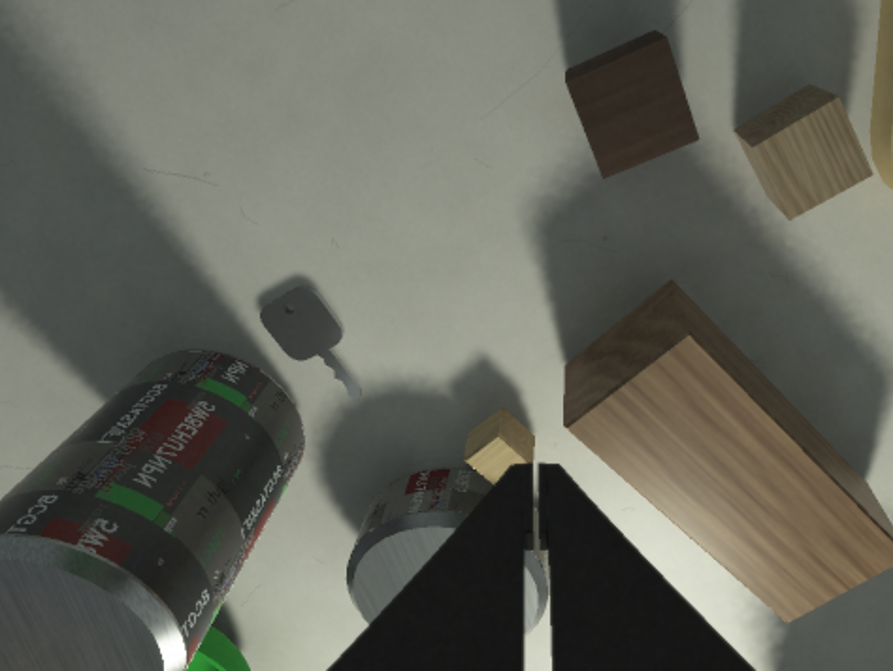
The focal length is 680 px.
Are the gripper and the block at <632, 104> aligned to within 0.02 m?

no

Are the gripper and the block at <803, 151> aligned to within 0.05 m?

no

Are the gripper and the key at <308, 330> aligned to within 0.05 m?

no

